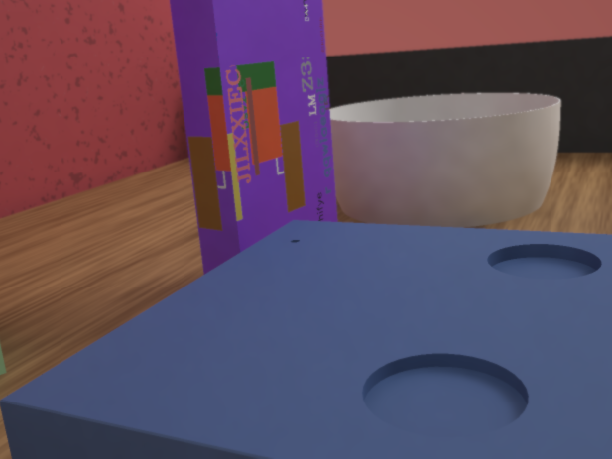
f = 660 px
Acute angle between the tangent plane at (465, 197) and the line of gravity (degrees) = 12 deg
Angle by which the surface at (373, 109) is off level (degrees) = 89 deg
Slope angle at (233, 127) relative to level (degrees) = 90 deg
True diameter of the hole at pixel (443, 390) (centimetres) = 4.6 centimeters
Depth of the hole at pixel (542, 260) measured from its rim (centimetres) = 0.6 centimeters
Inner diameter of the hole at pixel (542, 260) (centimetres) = 4.6 centimeters
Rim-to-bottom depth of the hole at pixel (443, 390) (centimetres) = 0.5 centimeters
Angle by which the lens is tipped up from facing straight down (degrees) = 74 deg
